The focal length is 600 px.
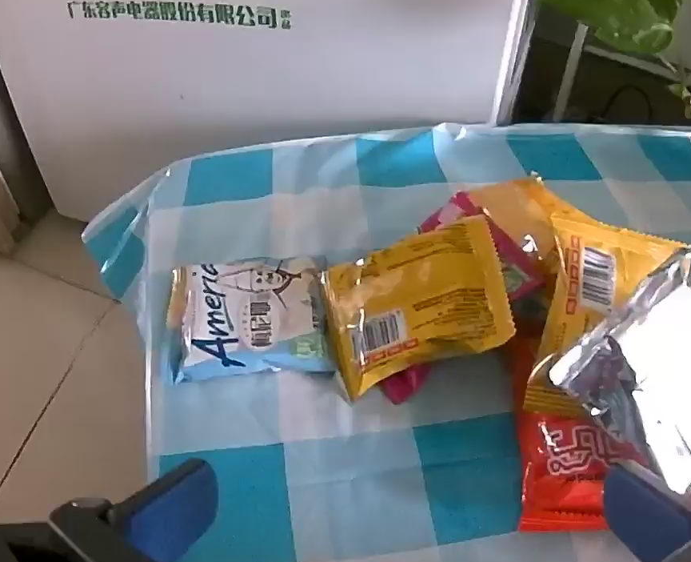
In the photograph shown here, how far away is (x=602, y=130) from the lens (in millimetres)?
418

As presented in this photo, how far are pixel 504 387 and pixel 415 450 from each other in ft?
0.170

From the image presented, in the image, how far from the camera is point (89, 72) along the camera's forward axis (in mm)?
503

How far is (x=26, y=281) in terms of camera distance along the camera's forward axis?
683 mm

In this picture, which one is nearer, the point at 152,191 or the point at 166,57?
the point at 152,191

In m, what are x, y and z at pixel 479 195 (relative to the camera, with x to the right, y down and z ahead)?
(0.069, -0.045, 0.306)

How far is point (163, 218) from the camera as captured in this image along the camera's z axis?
1.155ft

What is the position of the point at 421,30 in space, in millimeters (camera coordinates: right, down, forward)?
(47, -166, 371)

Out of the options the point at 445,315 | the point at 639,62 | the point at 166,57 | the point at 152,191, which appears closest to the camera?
the point at 445,315

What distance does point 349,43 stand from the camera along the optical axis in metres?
0.397

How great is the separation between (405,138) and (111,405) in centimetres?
40.2

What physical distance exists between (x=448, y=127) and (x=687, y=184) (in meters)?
0.181

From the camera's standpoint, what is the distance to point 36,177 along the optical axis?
702 millimetres

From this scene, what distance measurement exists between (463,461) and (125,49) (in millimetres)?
431

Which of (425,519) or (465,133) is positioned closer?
(425,519)

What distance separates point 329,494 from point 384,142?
0.805 ft

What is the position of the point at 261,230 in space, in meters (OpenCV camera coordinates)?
(-0.048, -0.029, 0.338)

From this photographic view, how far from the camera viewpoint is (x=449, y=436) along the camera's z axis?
9.72 inches

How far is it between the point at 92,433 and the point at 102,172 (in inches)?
10.86

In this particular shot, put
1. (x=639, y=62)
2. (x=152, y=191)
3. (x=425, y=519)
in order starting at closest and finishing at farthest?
(x=425, y=519), (x=152, y=191), (x=639, y=62)

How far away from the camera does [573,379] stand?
0.634 ft

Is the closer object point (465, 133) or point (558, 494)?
point (558, 494)

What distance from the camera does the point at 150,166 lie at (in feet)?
1.878
